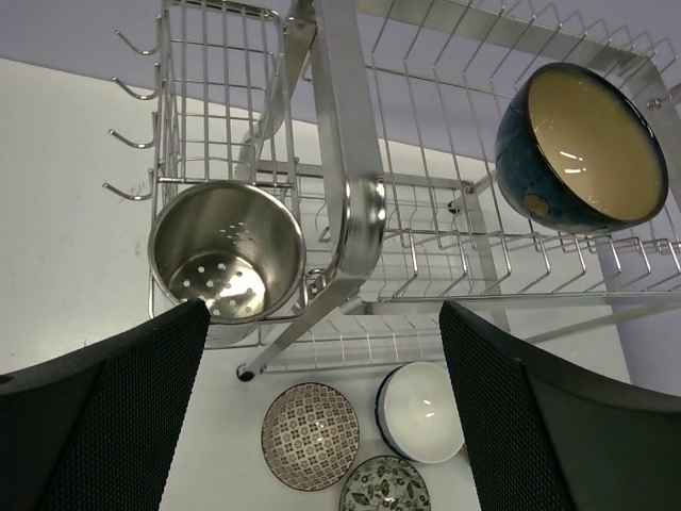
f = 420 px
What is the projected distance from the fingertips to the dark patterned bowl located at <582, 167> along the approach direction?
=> about 168 millimeters
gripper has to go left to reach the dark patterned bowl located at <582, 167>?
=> no
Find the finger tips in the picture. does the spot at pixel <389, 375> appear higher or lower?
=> lower
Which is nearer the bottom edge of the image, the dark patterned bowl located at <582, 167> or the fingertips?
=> the fingertips
